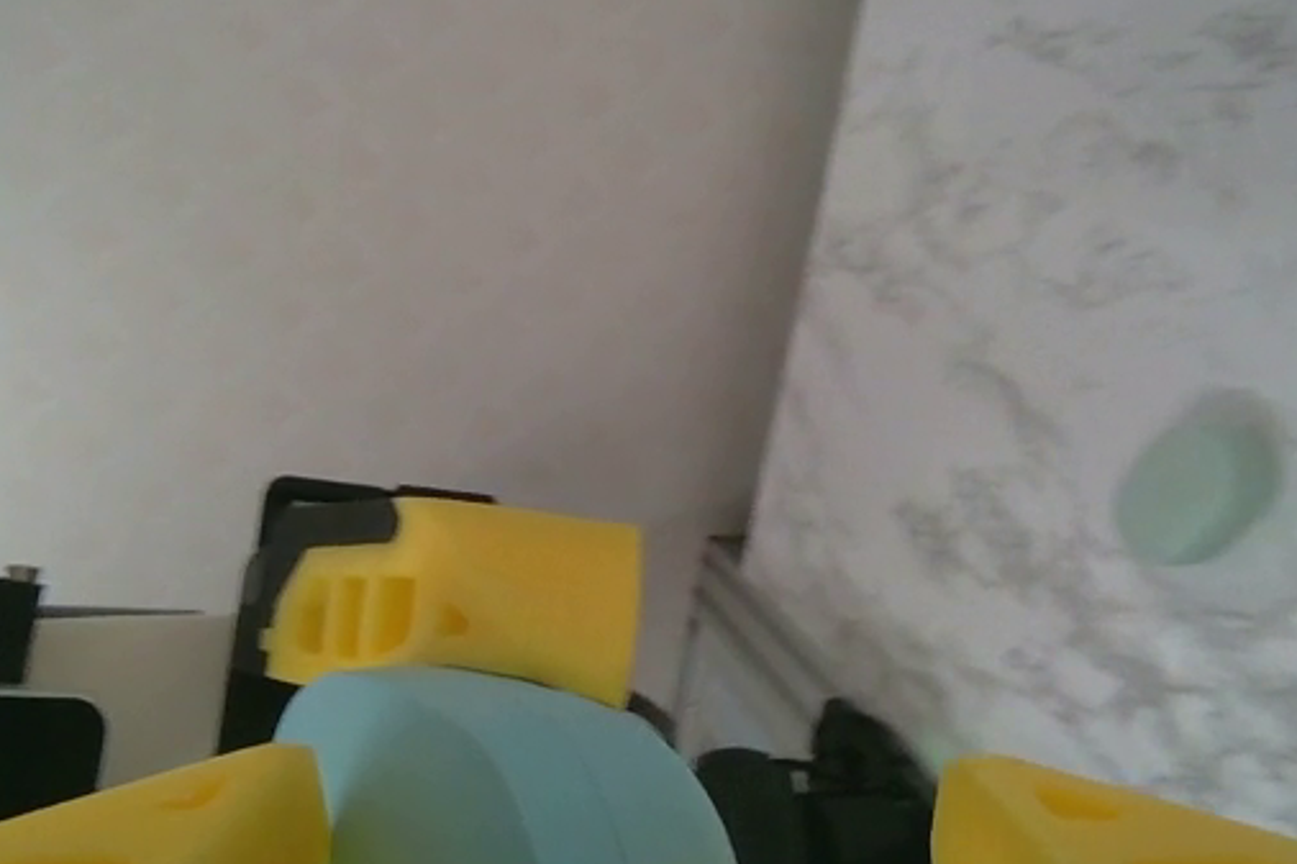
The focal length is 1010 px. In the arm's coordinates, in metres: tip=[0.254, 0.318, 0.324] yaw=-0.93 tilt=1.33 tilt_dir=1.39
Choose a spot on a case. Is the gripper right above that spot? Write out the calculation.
Case: pixel (526, 837)
Where the gripper would land: (629, 792)
Offset right in the image ≈ 0.012 m (measured parallel to the ground, though from here the point appears left of the landing spot)
Offset up in the image ≈ -0.003 m
Image right, in the arm's axes = (cos(yaw), sin(yaw)) = (cos(-0.93), sin(-0.93)) = (0.598, -0.802)
Image up, in the arm's axes = (-sin(yaw), cos(yaw)) = (0.802, 0.598)
Move = offset right × image right + offset up × image up = 0.012 × (0.598, -0.802) + (-0.003) × (0.802, 0.598) = (0.005, -0.011) m
New position = tip + move = (0.254, 0.318) + (0.005, -0.011) = (0.259, 0.307) m
Length of the move = √(0.005² + (-0.011)²) = 0.012 m
Lined up (within 0.02 m)? 0.012 < 0.02, so yes
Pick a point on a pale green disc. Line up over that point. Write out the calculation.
Pale green disc: pixel (1195, 480)
Where the gripper would land: (629, 792)
Offset right in the image ≈ -0.189 m (measured parallel to the ground, though from here the point appears right of the landing spot)
Offset up in the image ≈ 0.106 m
Image right, in the arm's axes = (cos(yaw), sin(yaw)) = (cos(-0.93), sin(-0.93)) = (0.598, -0.802)
Image up, in the arm's axes = (-sin(yaw), cos(yaw)) = (0.802, 0.598)
Move = offset right × image right + offset up × image up = -0.189 × (0.598, -0.802) + 0.106 × (0.802, 0.598) = (-0.028, 0.215) m
New position = tip + move = (0.254, 0.318) + (-0.028, 0.215) = (0.226, 0.533) m
Length of the move = √((-0.028)² + 0.215²) = 0.217 m
Already lined up (within 0.02 m)? 0.217 ≥ 0.02, so no
